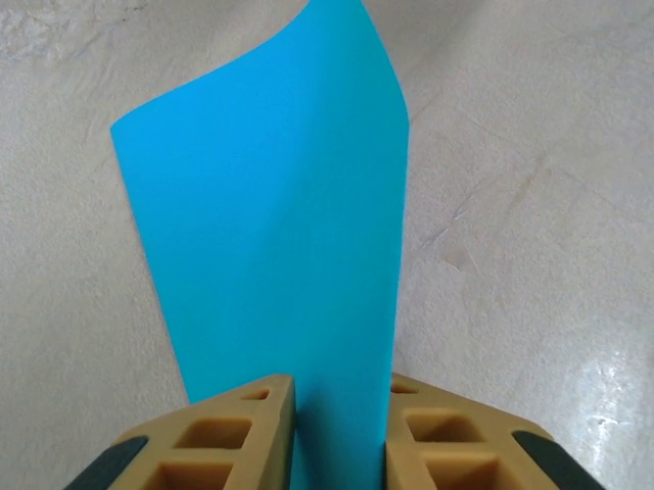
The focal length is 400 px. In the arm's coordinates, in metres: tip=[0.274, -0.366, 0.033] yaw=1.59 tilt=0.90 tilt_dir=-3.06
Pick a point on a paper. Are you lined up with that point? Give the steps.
Paper: pixel (277, 226)
Where the gripper would land if lowered vertically: (326, 387)
Gap right in the image ≈ -0.016 m
Gap up in the image ≈ 0.047 m
Image right, in the arm's axes = (cos(yaw), sin(yaw)) = (cos(1.59), sin(1.59)) = (-0.019, 1.000)
Image up, in the arm's axes = (-sin(yaw), cos(yaw)) = (-1.000, -0.019)
Move = gap right × image right + gap up × image up = -0.016 × (-0.019, 1.000) + 0.047 × (-1.000, -0.019) = (-0.047, -0.017) m
New position = tip + move = (0.274, -0.366) + (-0.047, -0.017) = (0.227, -0.383) m
Length of the move = √((-0.047)² + (-0.017)²) = 0.050 m
Lined up (within 0.02 m)? 0.050 ≥ 0.02, so no
